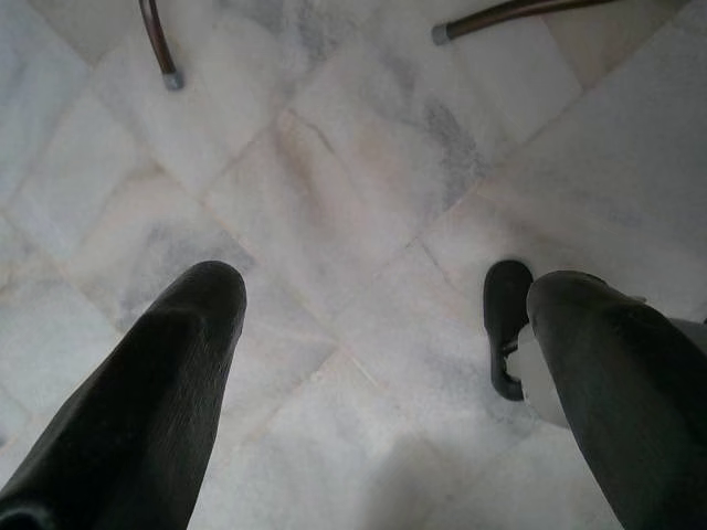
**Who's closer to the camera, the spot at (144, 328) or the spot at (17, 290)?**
The spot at (144, 328).

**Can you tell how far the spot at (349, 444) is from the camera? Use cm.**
65.9 cm.

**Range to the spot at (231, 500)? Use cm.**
69.2 cm.

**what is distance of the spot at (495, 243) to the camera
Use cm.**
61.4 cm.

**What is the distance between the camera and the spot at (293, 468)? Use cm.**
67.4 cm.

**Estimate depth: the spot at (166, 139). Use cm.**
67.1 cm.

